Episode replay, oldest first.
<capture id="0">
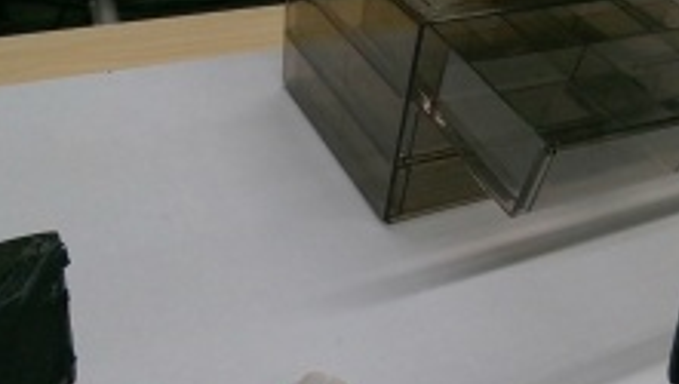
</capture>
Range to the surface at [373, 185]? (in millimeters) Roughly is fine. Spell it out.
three hundred twenty-three millimetres

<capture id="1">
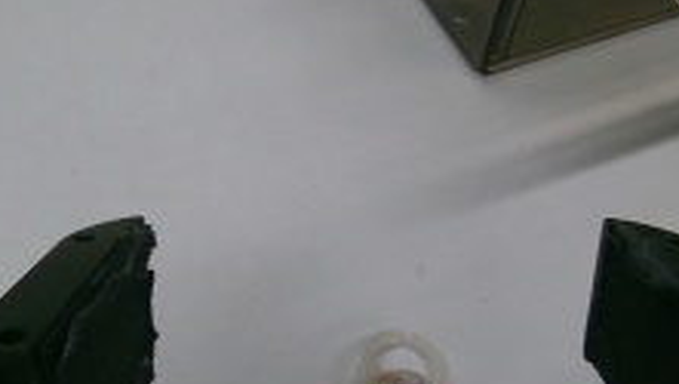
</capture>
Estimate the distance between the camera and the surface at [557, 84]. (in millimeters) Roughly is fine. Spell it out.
two hundred nineteen millimetres

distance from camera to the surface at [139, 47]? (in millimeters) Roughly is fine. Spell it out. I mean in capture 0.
four hundred sixty-seven millimetres

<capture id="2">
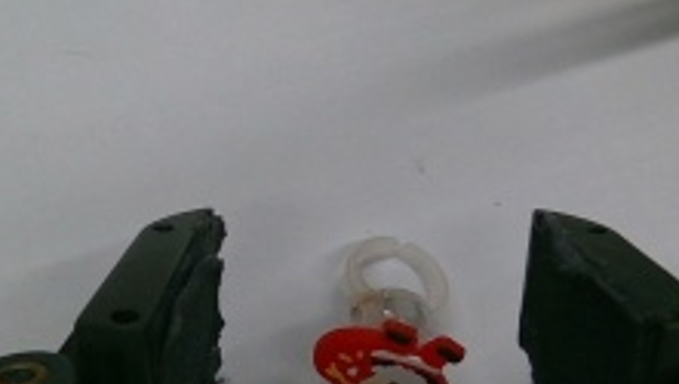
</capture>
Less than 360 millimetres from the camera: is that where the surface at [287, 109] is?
yep

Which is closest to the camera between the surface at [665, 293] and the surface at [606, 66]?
the surface at [665, 293]

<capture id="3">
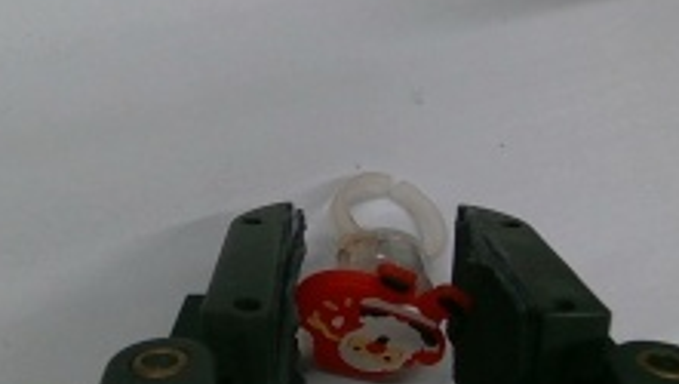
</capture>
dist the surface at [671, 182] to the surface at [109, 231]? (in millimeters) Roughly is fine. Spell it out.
one hundred six millimetres

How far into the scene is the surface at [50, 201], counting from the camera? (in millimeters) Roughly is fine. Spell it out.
one hundred eight millimetres

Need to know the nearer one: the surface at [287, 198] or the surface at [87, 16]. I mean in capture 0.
the surface at [287, 198]

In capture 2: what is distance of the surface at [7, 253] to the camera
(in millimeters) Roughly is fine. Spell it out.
one hundred twenty-seven millimetres

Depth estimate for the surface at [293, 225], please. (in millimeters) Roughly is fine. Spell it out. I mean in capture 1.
one hundred eighty-three millimetres

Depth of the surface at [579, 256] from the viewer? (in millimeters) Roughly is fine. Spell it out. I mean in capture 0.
three hundred eighteen millimetres

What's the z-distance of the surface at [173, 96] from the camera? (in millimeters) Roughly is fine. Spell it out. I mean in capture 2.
one hundred forty-six millimetres

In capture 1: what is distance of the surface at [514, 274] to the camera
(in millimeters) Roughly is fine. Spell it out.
one hundred seventy-eight millimetres

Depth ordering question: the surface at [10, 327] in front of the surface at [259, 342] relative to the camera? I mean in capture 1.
yep

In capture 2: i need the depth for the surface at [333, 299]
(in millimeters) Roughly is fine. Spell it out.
one hundred thirty millimetres

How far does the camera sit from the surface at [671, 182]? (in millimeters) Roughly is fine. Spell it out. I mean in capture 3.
one hundred thirty-two millimetres

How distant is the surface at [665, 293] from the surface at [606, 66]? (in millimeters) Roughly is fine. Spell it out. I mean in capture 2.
ninety-six millimetres

